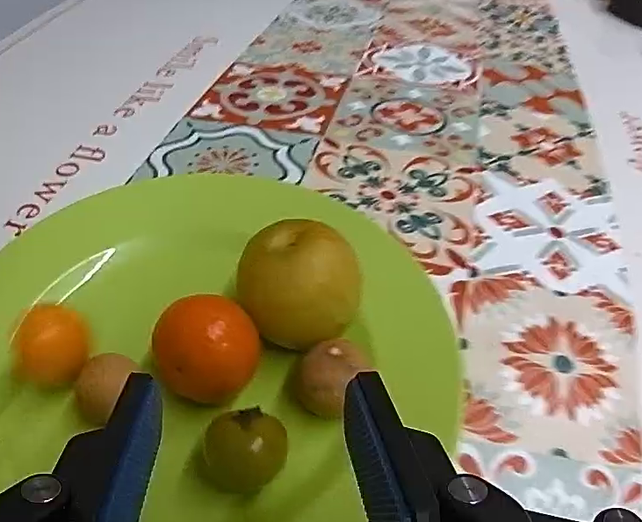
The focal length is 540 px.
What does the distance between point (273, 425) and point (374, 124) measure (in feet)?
0.778

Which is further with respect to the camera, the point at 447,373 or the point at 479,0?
the point at 479,0

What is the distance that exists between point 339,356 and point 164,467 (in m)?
0.075

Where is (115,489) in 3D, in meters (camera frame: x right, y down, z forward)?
(-0.034, 0.039, 0.081)

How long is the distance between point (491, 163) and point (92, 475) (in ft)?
0.994

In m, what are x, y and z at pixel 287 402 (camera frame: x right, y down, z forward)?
(-0.012, 0.054, 0.203)

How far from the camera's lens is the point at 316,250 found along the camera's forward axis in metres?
0.195

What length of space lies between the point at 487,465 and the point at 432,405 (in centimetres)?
3.6

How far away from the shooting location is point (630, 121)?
38.4 centimetres

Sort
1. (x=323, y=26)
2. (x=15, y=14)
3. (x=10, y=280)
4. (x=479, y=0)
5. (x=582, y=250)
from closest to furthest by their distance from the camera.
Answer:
(x=10, y=280) → (x=582, y=250) → (x=323, y=26) → (x=479, y=0) → (x=15, y=14)

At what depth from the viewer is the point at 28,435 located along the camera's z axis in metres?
0.182

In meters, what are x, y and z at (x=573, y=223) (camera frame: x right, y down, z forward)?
(0.147, -0.020, 0.291)

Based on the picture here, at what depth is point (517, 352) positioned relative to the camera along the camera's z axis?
0.228m

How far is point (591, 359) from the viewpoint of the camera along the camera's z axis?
0.225 metres

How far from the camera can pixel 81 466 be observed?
0.084m

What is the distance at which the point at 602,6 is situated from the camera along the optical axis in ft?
2.005

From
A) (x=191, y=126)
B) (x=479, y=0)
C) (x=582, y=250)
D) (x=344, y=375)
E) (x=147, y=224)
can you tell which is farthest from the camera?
(x=479, y=0)

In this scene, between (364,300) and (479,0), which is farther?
(479,0)

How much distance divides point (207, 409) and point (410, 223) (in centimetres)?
14.6

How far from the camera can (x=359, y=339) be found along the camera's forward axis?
217 millimetres

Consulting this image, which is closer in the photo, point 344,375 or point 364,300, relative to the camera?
point 344,375

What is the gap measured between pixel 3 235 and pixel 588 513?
319mm

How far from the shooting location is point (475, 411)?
0.682 feet
